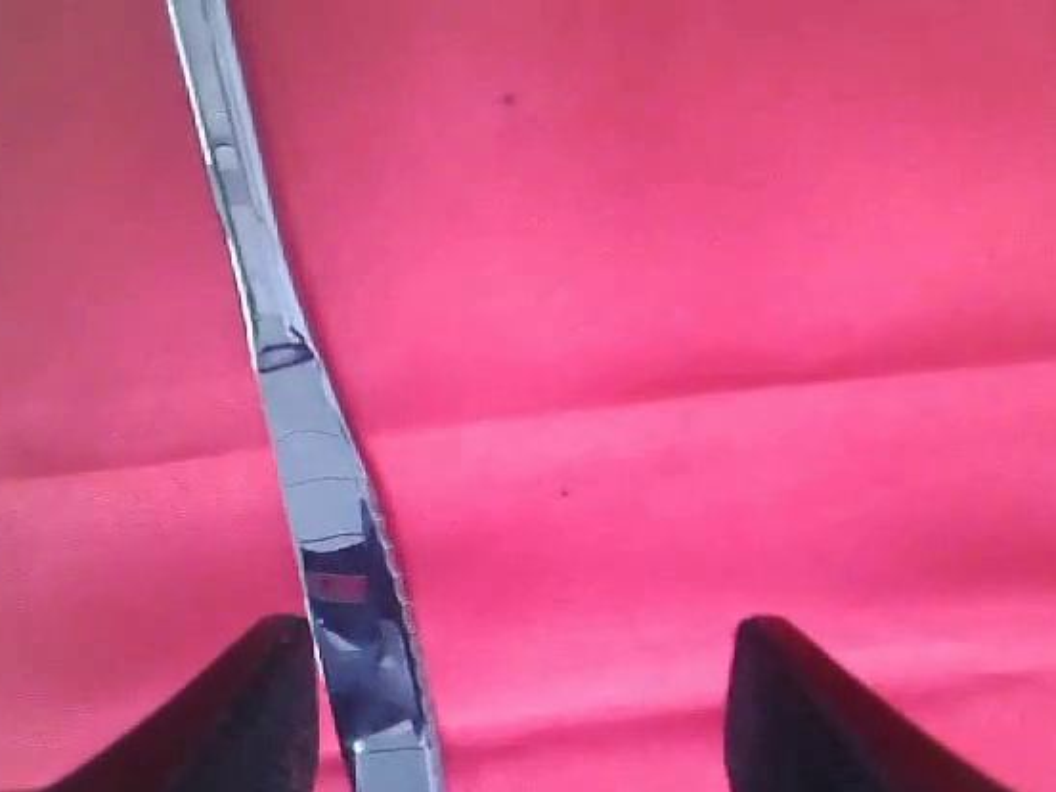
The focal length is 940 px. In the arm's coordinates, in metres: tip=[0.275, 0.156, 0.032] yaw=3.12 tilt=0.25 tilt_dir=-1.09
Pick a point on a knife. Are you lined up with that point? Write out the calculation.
Knife: pixel (366, 649)
Spot straight below the gripper: (553, 583)
Offset right in the picture ~ -0.033 m
Offset up in the picture ~ -0.013 m
Picture right, in the arm's axes = (cos(yaw), sin(yaw)) = (cos(3.12), sin(3.12)) = (-1.000, 0.022)
Picture up, in the arm's axes = (-sin(yaw), cos(yaw)) = (-0.022, -1.000)
Move = offset right * picture right + offset up * picture up = -0.033 * (-1.000, 0.022) + (-0.013) * (-0.022, -1.000) = (0.033, 0.012) m
Target = tip + move = (0.275, 0.156) + (0.033, 0.012) = (0.308, 0.168) m
Distance to move = sqrt(0.033**2 + 0.012**2) = 0.035 m
Lined up (within 0.02 m)? 0.035 >= 0.02, so no
